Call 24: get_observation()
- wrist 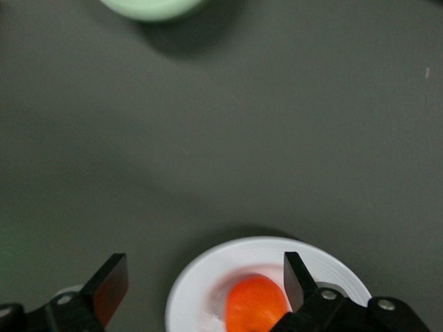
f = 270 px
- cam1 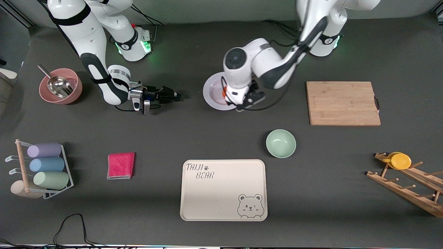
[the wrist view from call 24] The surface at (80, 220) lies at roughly 0.32 m from the camera.
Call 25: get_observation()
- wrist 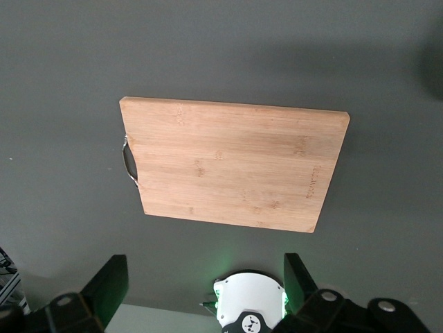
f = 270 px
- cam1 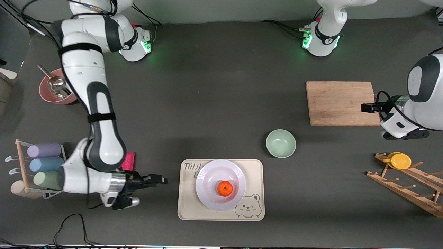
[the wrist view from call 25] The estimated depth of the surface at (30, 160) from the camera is 0.51 m.
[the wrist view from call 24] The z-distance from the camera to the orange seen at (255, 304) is 0.25 m.
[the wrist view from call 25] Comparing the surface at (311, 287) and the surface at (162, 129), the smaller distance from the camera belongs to the surface at (311, 287).
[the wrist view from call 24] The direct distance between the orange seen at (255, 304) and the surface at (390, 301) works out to 0.18 m.
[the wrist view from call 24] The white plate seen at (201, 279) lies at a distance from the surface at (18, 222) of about 0.25 m.
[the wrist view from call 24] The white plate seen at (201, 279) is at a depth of 0.28 m.
